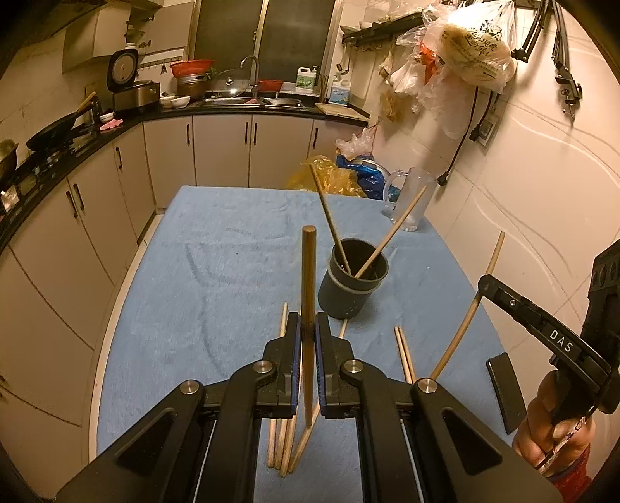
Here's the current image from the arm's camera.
### From the camera's point of view, is the point at [117, 212] or the blue cloth at [217, 279] farther away? Answer in a sentence.
The point at [117, 212] is the farther one.

### How far is the dark round utensil cup from where the picture was taken? Tell me briefly.
30.0 centimeters, roughly.

### Tell me how far into the scene the dark wooden chopstick at [309, 279] sits, measured from the camera. Tell me briefly.
Looks like 10.3 centimeters.

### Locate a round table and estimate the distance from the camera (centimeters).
I can't see the round table here.

